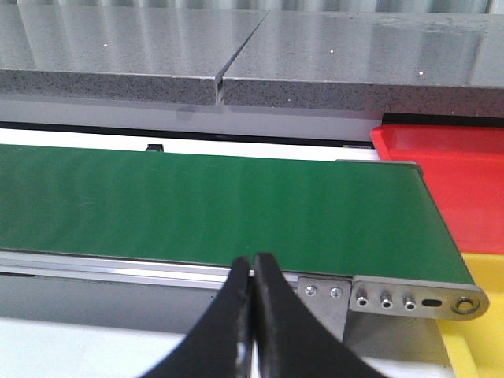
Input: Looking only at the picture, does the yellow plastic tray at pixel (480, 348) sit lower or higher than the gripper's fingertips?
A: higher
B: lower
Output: B: lower
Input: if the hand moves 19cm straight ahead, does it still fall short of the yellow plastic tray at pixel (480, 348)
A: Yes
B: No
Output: B: No
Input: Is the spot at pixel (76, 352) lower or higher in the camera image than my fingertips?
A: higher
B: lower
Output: B: lower
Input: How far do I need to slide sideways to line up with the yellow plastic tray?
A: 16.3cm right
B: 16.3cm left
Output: A: 16.3cm right
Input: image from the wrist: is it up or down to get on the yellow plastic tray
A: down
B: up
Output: A: down
